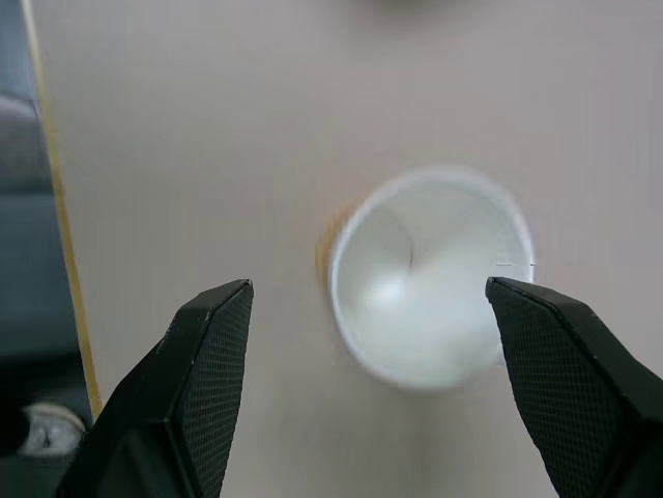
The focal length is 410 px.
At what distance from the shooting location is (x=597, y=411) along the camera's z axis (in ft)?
0.209

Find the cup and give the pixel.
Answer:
(431, 274)

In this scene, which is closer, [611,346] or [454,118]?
[611,346]

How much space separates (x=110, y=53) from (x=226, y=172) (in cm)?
7.3

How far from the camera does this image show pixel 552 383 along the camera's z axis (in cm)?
7.5

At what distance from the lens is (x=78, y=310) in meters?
0.191

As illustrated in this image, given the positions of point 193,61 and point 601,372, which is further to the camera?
point 193,61

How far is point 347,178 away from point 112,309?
0.131m

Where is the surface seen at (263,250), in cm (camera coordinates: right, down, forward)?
(-3.2, 0.0, 20.6)

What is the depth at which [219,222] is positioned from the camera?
20.2 cm

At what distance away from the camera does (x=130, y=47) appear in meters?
0.187

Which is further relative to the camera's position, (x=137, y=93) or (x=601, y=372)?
(x=137, y=93)

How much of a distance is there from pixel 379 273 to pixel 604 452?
0.151m

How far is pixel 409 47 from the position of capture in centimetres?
21.6

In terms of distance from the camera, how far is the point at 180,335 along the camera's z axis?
70 mm

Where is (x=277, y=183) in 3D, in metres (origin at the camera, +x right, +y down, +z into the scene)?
(-0.025, -0.034, 0.206)

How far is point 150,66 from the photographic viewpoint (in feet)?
0.621

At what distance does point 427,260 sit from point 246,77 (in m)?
0.129
